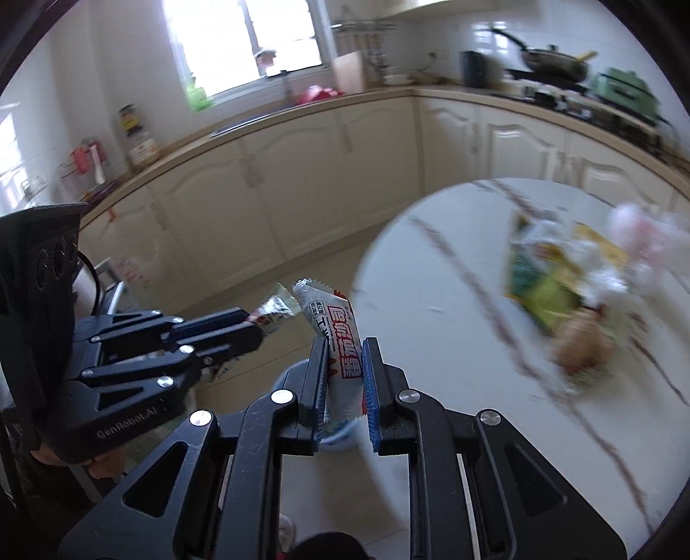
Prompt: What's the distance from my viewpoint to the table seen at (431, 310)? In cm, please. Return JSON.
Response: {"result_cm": 22.5}

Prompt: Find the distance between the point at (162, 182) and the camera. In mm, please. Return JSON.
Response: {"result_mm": 871}

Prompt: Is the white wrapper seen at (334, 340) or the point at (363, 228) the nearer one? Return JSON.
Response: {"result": "white wrapper seen at (334, 340)"}

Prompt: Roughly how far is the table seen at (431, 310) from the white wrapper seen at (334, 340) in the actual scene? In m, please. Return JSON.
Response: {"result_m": 0.132}

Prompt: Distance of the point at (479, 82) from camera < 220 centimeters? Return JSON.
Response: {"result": true}

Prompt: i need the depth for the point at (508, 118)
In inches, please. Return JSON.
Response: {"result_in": 27.7}

